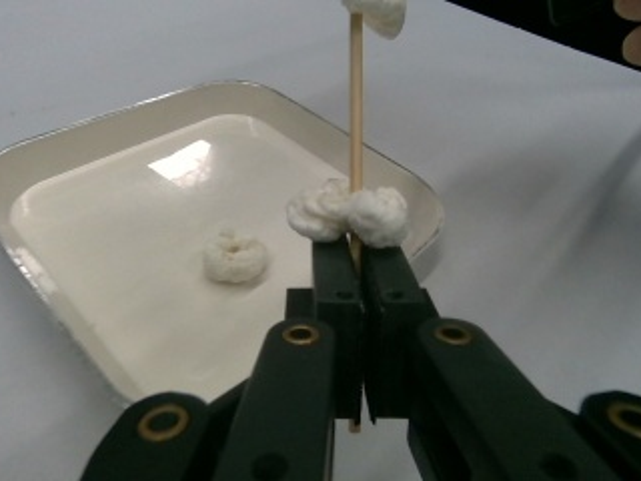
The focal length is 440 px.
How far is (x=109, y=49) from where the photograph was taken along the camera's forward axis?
288 mm

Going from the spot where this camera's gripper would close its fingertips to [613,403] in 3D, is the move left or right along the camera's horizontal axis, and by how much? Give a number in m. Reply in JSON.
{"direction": "right", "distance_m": 0.033}

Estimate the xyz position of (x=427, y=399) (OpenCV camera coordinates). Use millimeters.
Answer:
(16, 24, 67)

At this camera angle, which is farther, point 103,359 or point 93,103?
point 93,103

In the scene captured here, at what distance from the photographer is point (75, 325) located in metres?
0.140

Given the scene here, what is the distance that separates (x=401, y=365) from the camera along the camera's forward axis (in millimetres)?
74

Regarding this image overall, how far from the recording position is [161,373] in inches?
5.37

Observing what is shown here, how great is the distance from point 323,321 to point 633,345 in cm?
15.9

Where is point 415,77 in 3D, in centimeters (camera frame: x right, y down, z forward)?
(7.0, -12.0, 32.1)

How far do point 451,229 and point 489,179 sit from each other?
0.177ft

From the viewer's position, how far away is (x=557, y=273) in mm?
197

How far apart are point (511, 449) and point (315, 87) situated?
0.275 meters

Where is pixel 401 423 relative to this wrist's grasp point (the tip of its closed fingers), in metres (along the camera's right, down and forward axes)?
(0.019, 0.049, 0.021)

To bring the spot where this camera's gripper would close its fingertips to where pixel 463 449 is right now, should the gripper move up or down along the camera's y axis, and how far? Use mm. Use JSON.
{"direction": "down", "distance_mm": 18}

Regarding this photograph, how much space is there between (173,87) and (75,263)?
146mm

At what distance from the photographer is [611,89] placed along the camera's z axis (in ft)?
1.157

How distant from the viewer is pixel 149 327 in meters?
0.147

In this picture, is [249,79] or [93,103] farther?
[249,79]

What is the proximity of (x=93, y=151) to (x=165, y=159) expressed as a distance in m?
0.032

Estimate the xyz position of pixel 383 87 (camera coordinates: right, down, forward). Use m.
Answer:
(0.044, -0.107, 0.304)

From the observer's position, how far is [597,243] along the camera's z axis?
21.6 centimetres

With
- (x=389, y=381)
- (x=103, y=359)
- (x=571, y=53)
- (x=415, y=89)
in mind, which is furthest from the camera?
(x=571, y=53)

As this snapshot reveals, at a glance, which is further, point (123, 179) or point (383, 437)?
point (123, 179)

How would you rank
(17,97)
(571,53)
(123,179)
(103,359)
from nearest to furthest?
(103,359), (123,179), (17,97), (571,53)

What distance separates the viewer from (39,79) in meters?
0.251

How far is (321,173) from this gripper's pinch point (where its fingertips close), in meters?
0.114
